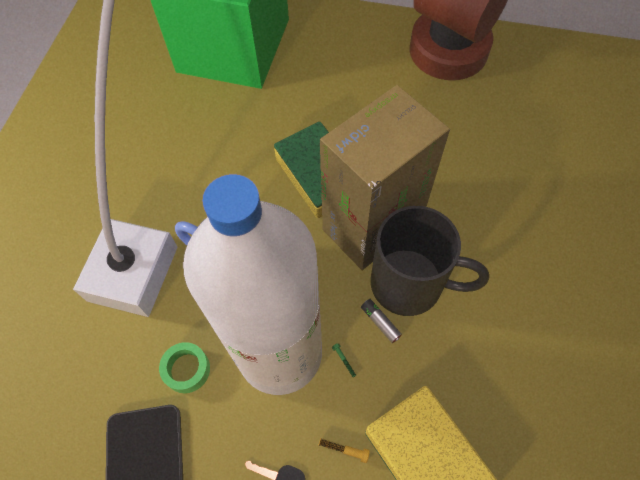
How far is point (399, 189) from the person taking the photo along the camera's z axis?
507 millimetres

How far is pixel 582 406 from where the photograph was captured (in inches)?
21.49

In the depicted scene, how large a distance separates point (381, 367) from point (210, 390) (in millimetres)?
174

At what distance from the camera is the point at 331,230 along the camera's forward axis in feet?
2.008

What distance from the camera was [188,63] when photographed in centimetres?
72.2

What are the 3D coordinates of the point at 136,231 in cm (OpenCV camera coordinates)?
(-19.7, -0.9, 59.7)

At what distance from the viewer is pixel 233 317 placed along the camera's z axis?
0.347 metres

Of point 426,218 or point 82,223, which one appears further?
point 82,223

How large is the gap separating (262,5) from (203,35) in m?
0.079

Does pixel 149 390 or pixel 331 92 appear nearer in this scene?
pixel 149 390

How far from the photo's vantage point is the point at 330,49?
2.497 feet

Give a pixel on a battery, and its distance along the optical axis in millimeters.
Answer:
(381, 321), 574 millimeters

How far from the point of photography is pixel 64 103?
72.8 cm

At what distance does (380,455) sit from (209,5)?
510 millimetres

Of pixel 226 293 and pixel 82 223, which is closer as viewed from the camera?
pixel 226 293

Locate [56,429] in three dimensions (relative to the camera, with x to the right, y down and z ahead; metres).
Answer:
(-0.259, 0.186, 0.546)

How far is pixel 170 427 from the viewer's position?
537 mm

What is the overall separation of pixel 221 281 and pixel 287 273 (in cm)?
4.0

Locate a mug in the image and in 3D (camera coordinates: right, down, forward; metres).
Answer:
(419, 255), at (0.110, 0.017, 0.617)
